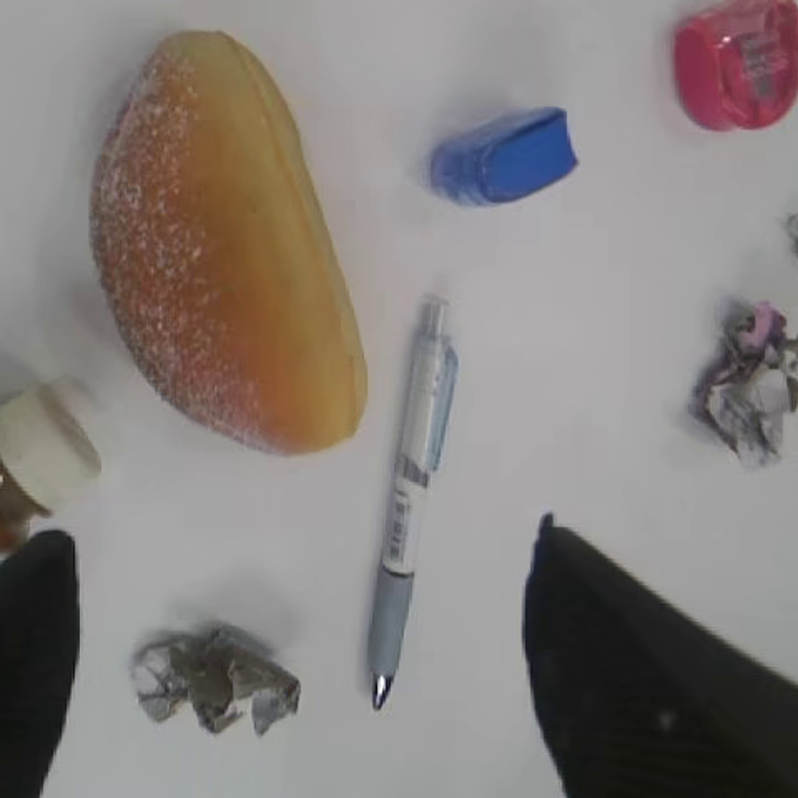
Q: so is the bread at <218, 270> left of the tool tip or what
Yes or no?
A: yes
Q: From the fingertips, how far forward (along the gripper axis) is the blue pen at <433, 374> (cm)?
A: The blue pen at <433, 374> is 15.2 cm ahead.
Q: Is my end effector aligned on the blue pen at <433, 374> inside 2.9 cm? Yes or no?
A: no
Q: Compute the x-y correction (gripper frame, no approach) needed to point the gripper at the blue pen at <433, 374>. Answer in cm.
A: You'd move 4.5 cm right and 2.5 cm down.
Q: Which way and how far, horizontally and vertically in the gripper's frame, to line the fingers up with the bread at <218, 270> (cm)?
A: Move the gripper 1.9 cm left and 2.6 cm up.
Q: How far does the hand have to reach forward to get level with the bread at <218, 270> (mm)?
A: Still 90 mm.
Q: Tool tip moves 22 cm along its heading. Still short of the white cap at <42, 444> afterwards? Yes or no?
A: no
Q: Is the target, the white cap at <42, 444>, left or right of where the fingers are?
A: The white cap at <42, 444>? left.
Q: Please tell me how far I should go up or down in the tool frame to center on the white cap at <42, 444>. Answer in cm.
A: It's 2.4 cm down.
